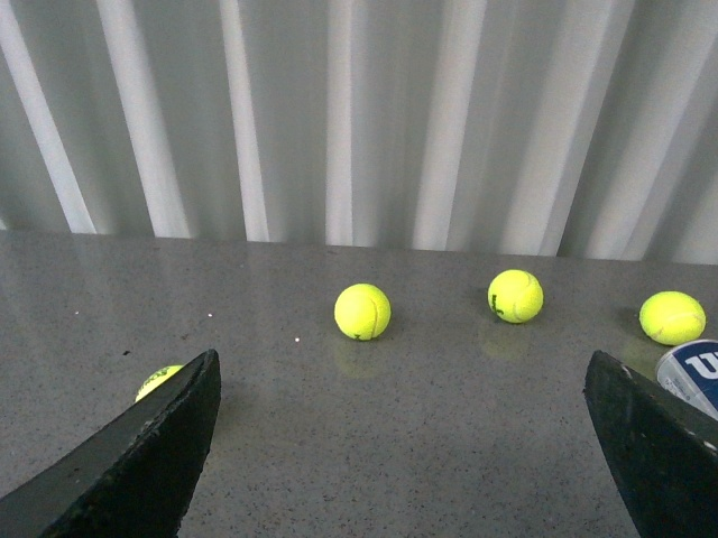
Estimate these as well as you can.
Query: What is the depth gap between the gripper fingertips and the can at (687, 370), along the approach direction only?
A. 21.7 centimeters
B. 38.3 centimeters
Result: A
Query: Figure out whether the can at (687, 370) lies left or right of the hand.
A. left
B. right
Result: B
